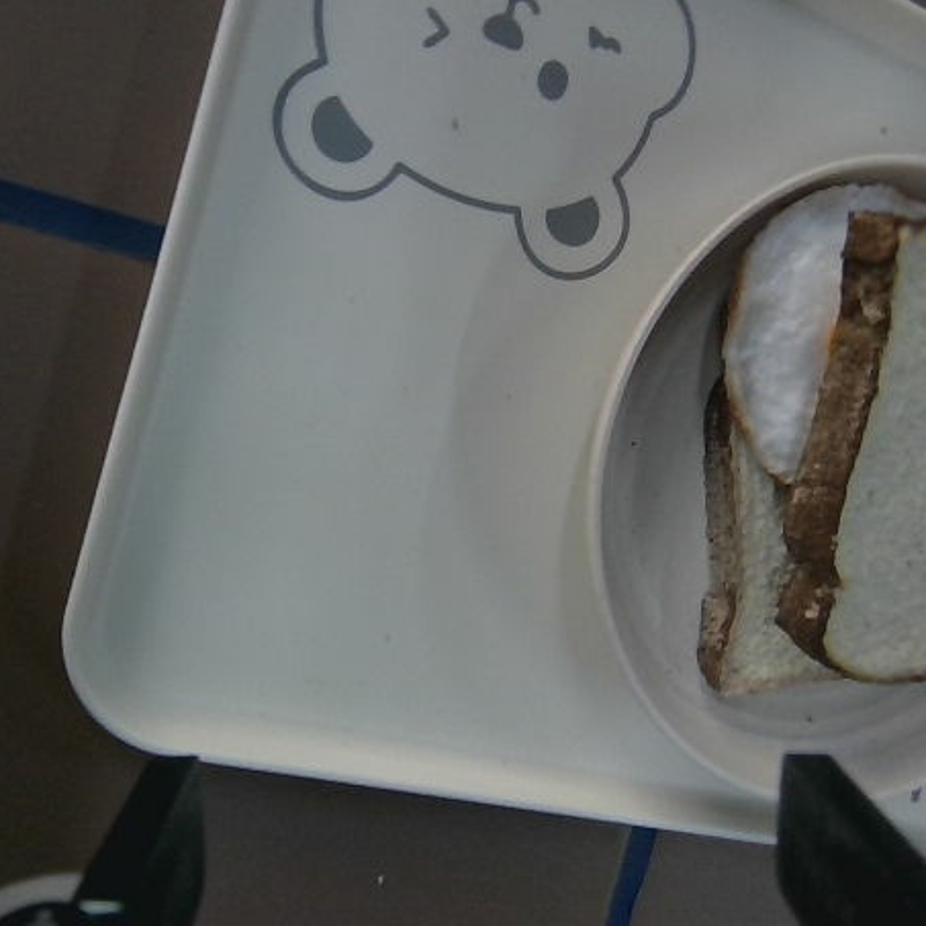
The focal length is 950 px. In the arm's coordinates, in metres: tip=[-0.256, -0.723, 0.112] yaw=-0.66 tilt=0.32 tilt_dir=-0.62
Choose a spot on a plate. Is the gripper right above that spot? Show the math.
Plate: at (896, 736)
Going straight down, the gripper lands at: (335, 611)
Offset right in the picture: about 0.200 m
Offset up in the picture: about -0.067 m
Picture right, in the arm's axes = (cos(yaw), sin(yaw)) = (cos(-0.66), sin(-0.66)) = (0.790, -0.613)
Picture up, in the arm's axes = (-sin(yaw), cos(yaw)) = (0.613, 0.790)
Move = offset right * picture right + offset up * picture up = 0.200 * (0.790, -0.613) + (-0.067) * (0.613, 0.790) = (0.117, -0.176) m
New position = tip + move = (-0.256, -0.723) + (0.117, -0.176) = (-0.139, -0.899) m
Distance to move = sqrt(0.117^2 + (-0.176)^2) = 0.211 m
Lined up (within 0.02 m)? 0.211 >= 0.02, so no
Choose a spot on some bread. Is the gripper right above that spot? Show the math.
Bread: at (922, 495)
Going straight down, the gripper lands at: (335, 611)
Offset right in the picture: about 0.160 m
Offset up in the picture: about 0.028 m
Picture right, in the arm's axes = (cos(yaw), sin(yaw)) = (cos(-0.66), sin(-0.66)) = (0.790, -0.613)
Picture up, in the arm's axes = (-sin(yaw), cos(yaw)) = (0.613, 0.790)
Move = offset right * picture right + offset up * picture up = 0.160 * (0.790, -0.613) + 0.028 * (0.613, 0.790) = (0.144, -0.076) m
New position = tip + move = (-0.256, -0.723) + (0.144, -0.076) = (-0.112, -0.799) m
Distance to move = sqrt(0.144^2 + (-0.076)^2) = 0.163 m
Lined up (within 0.02 m)? 0.163 >= 0.02, so no
